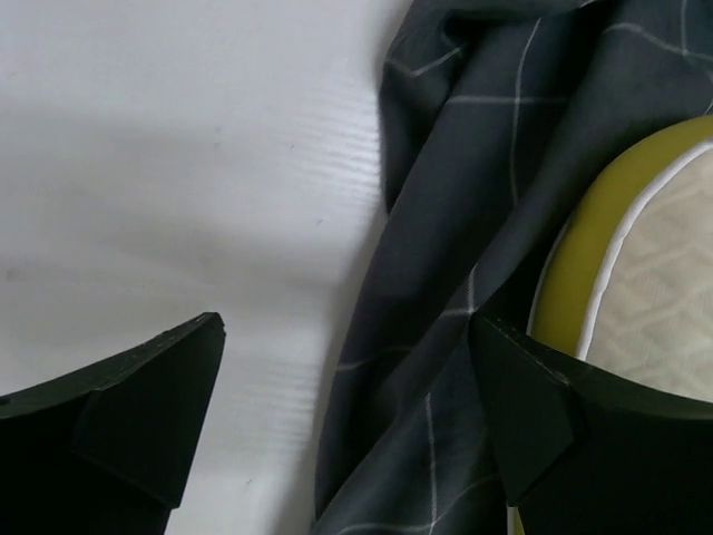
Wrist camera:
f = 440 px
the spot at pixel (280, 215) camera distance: 157 mm
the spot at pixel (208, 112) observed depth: 146 mm
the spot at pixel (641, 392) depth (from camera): 77 mm
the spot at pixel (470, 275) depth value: 146 mm
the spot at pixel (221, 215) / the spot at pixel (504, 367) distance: 105 mm
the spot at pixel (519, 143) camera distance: 151 mm
